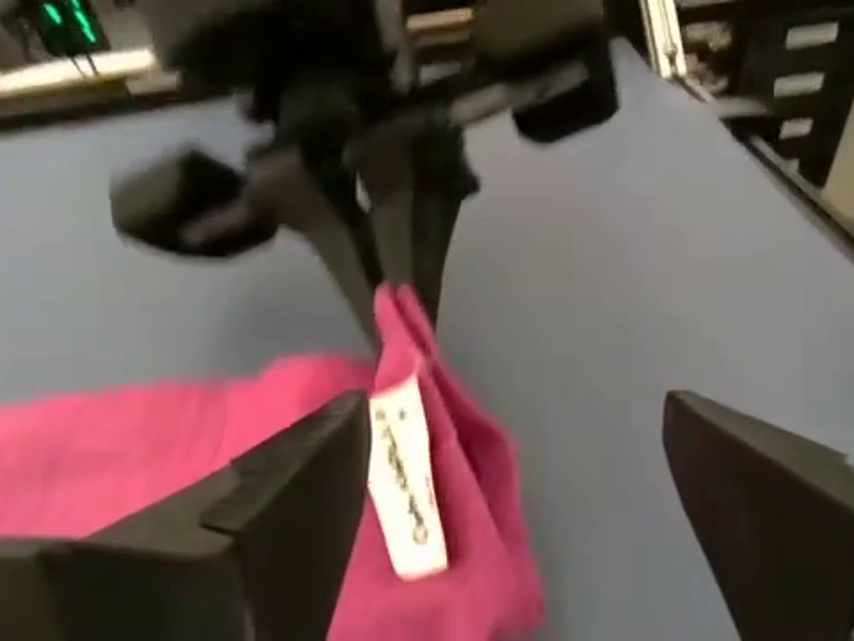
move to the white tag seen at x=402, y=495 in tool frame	2.8 cm left, then 4.4 cm down, then 3.9 cm forward
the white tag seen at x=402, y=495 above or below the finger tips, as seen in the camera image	Below
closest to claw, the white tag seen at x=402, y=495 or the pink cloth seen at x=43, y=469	The white tag
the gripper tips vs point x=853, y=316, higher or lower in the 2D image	Lower
